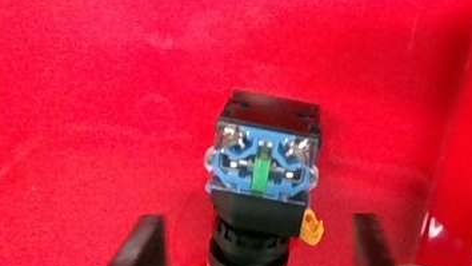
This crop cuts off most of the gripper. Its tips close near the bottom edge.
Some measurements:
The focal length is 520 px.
Compared with the fingertips, the red button at (262,186) sits off to the side by 0.1 centimetres right.
According to the wrist camera, the red button at (262,186) sits relative to the claw's center line at 2.6 centimetres up.
